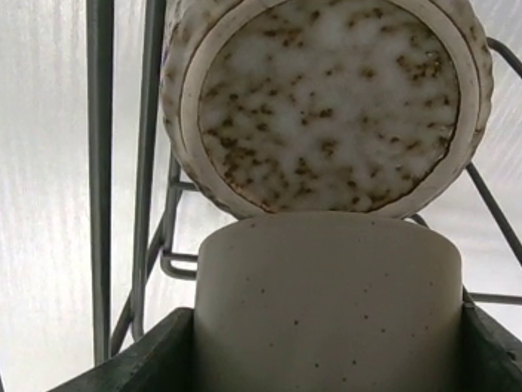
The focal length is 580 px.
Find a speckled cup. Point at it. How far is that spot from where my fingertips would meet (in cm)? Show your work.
Where the fingertips would meet: at (333, 314), depth ≈ 14.9 cm
Speckled cup: at (326, 315), depth ≈ 10.7 cm
Ahead = object depth − fingertip depth = 10.7 − 14.9 = -4.2 cm
Right of the fingertips ≈ 0.0 cm
Down from the fingertips ≈ -0.5 cm
Straight-line distance = √(ahead² + right² + down²) = √((-4.2)² + 0.0² + (-0.5)²) = 4.2 cm
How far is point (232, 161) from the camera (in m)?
0.115
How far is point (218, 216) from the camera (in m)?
0.208
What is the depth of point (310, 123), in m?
0.112
